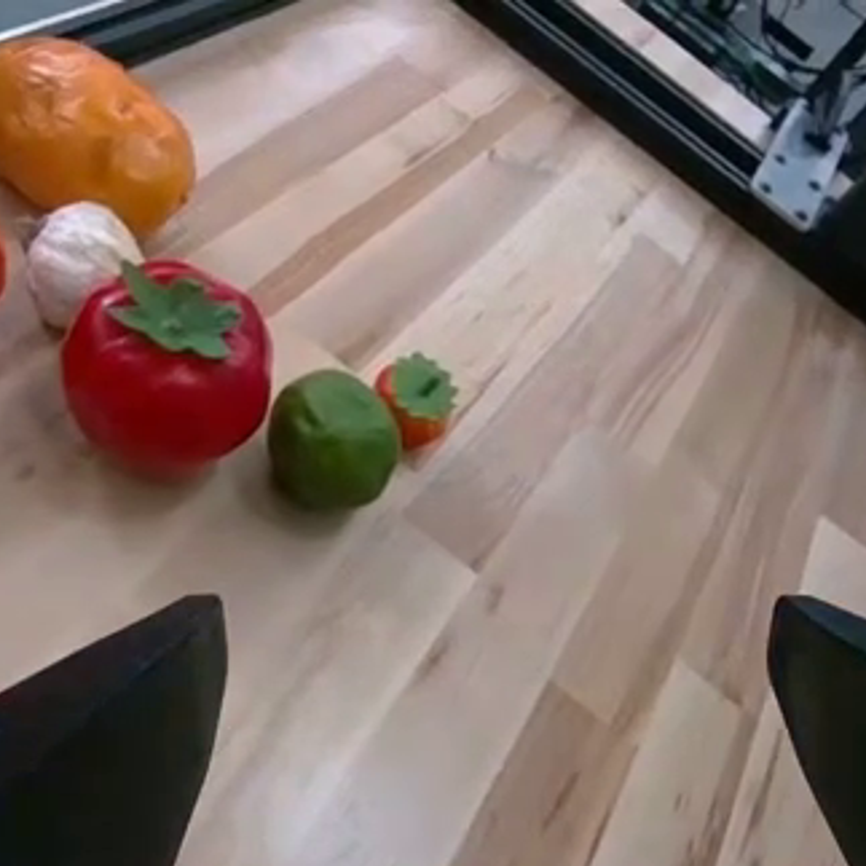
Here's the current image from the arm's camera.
[request] Does the fruit located at (331, 424) stretch wider than 2 centimetres?
[reply] Yes
